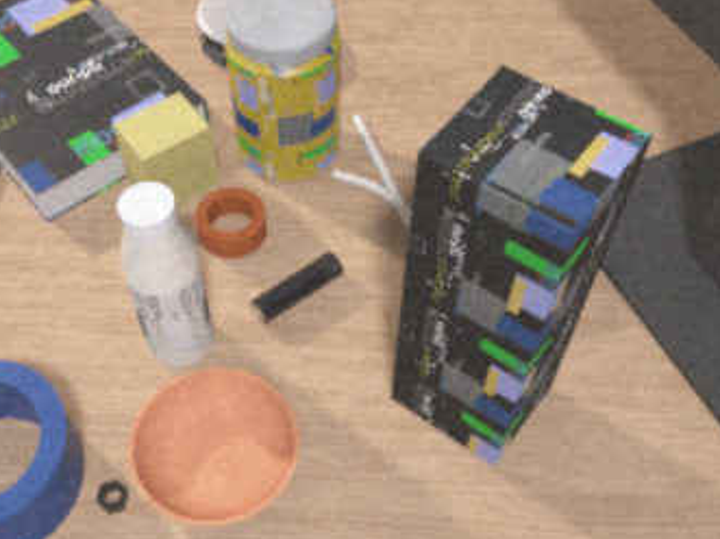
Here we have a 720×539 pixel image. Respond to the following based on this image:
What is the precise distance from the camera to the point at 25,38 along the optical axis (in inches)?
27.83

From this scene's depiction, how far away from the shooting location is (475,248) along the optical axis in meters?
0.407

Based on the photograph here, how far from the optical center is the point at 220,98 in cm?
71.5

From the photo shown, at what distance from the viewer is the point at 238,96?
0.611 meters

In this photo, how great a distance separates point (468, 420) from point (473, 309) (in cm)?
10.2

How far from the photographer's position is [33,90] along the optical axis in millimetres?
672

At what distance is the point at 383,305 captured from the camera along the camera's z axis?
1.979 feet

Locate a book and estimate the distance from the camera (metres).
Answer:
(48, 88), 0.674 metres

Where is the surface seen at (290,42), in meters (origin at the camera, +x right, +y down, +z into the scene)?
(-0.045, -0.142, 0.567)

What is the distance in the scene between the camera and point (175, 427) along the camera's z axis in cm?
53.8

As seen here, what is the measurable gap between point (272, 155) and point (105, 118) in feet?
0.428

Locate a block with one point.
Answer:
(168, 148)

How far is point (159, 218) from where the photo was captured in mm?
469

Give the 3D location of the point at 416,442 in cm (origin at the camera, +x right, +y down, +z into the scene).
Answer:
(3.2, 10.3, 54.6)
